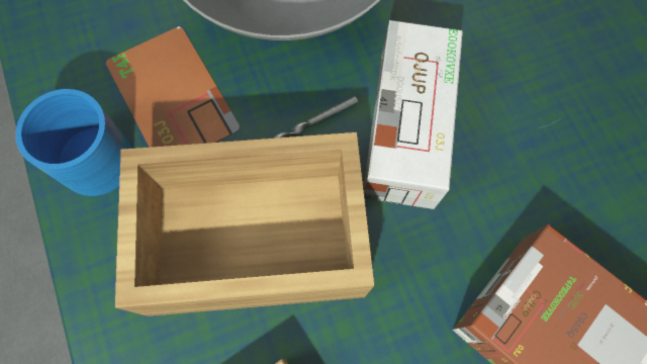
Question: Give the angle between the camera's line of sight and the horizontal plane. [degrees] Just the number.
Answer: 71

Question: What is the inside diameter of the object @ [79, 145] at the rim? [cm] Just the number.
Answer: 4

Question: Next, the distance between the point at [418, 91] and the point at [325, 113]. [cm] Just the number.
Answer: 6

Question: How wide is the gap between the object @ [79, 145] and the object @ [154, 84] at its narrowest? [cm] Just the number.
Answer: 1

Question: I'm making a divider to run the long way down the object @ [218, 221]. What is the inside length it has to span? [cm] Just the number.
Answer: 10

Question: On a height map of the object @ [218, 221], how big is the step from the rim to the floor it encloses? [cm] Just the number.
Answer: 4

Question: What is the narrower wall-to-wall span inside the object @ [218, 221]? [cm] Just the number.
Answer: 6

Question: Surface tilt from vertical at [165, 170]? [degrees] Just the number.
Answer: 0

